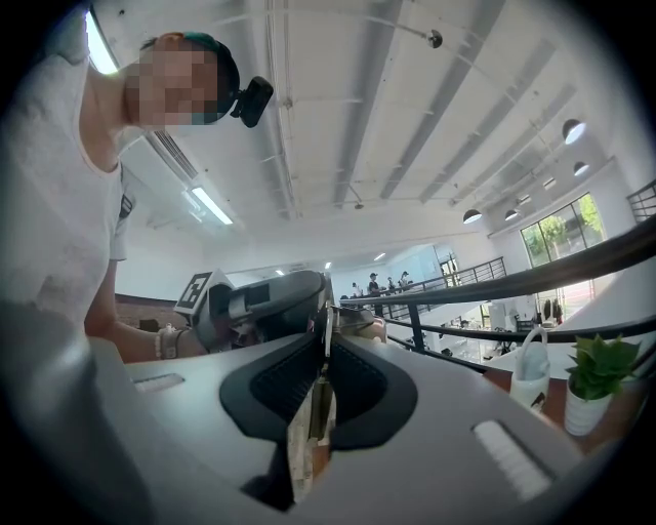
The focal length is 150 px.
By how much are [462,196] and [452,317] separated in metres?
3.736

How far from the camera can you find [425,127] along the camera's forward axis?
215.0cm

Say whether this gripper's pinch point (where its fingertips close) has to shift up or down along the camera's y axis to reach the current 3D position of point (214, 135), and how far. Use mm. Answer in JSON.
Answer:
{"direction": "up", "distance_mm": 1840}

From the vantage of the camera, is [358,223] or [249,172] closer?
[249,172]

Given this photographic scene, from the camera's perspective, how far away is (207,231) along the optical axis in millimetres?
3616

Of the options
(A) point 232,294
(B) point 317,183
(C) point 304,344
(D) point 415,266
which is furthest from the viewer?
(D) point 415,266

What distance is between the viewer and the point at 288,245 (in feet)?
13.156

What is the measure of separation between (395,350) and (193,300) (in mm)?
214

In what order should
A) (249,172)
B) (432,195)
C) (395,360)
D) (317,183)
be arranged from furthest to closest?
(432,195)
(317,183)
(249,172)
(395,360)

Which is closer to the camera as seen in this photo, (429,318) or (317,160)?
(317,160)

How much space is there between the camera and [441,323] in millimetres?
3416

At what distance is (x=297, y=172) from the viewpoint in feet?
9.349

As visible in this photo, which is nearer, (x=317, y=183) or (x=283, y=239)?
(x=317, y=183)

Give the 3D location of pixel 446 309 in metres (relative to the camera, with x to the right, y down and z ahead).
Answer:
(3.335, 1.440, 3.546)

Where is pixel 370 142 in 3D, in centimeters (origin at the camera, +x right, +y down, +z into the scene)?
(77.1, -199.9, 227.0)

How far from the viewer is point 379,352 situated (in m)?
0.075

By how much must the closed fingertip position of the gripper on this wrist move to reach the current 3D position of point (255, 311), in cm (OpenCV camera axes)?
(-6.2, 0.0, 3.4)

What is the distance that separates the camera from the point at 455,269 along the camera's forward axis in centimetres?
425.8

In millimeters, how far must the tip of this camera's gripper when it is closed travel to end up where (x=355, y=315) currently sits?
39

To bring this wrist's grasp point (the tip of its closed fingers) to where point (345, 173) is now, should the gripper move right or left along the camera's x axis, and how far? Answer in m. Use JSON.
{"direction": "right", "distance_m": 0.447}

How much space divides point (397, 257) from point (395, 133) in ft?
12.622

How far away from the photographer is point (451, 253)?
4.482m

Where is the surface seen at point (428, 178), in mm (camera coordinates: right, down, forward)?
(2869, -2186, 3587)

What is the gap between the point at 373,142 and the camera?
2.487 m

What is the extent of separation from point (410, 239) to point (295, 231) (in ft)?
10.841

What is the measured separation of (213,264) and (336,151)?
13.479ft

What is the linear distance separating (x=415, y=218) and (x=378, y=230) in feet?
4.473
